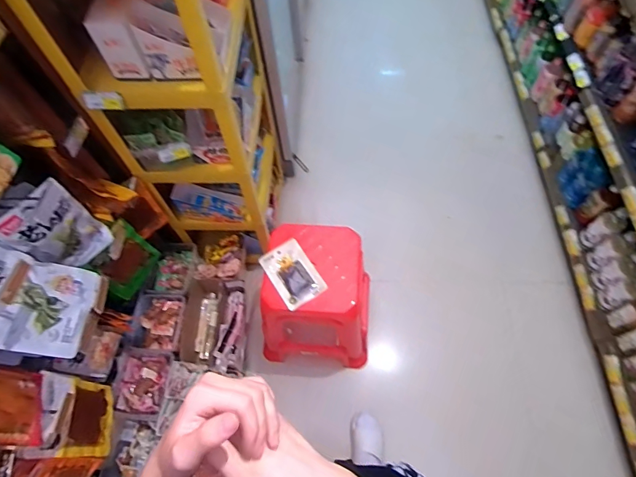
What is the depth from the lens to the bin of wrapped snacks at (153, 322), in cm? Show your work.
Edge pixels: (161, 294), (151, 350)
Actual span parallel to the image plane ~ 20.0 cm
Apparent span = sqrt((161 - 151)**2 + (350 - 294)**2) = 57 px
Focal length ~ 380 px
Distance = focal length * actual span / apparent span = 380 * 20.0 / 57 = 133.3 cm
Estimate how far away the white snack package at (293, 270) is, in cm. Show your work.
Edge pixels: (276, 247), (310, 301)
Actual span parallel to the image plane ~ 18.8 cm
Apparent span = sqrt((310 - 276)**2 + (301 - 247)**2) = 64 px
Distance = focal length * actual span / apparent span = 380 * 18.8 / 64 = 111.6 cm
